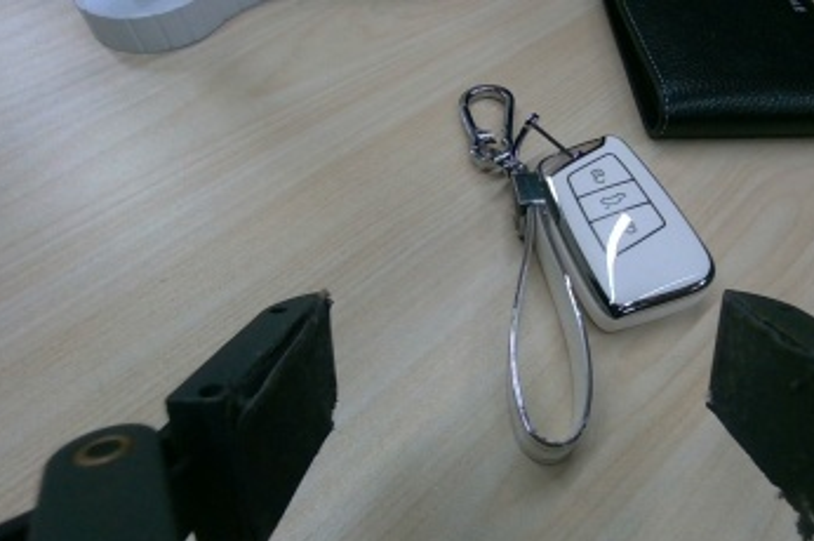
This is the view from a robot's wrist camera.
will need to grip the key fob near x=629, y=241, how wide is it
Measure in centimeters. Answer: 3.8
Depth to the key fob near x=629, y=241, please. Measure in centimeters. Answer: 15.2
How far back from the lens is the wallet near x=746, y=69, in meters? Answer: 0.191
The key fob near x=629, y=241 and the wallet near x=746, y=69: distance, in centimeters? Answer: 9.7
